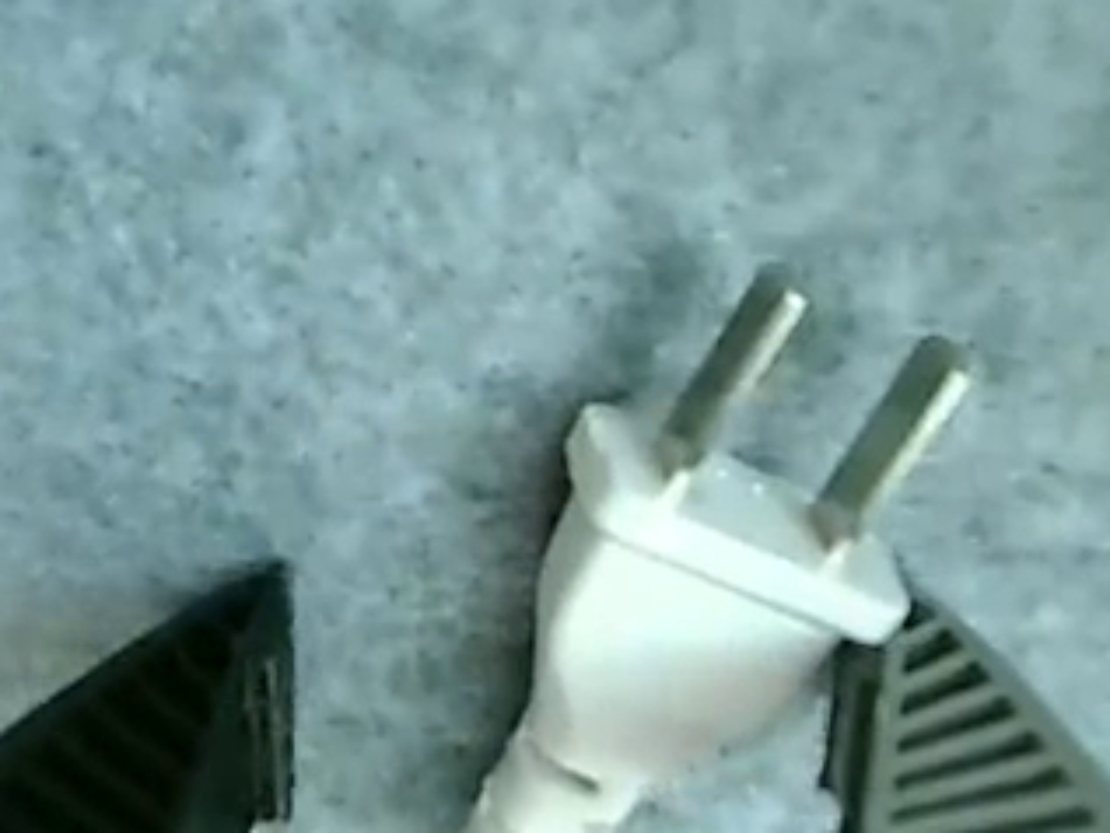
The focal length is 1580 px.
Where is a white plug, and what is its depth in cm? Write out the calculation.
Position in the image: (709, 586)
Endpoints: (544, 566), (831, 647)
Span in pixels = √((831 − 544)² + (647 − 566)²) = 298 px
Actual span ≈ 2.1 cm
Depth = focal length × actual span ÷ span in pixels = 1580 × 2.1 ÷ 298 = 11.1 cm
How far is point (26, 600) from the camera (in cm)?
11.8
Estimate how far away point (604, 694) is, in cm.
11.3
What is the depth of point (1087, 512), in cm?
12.2
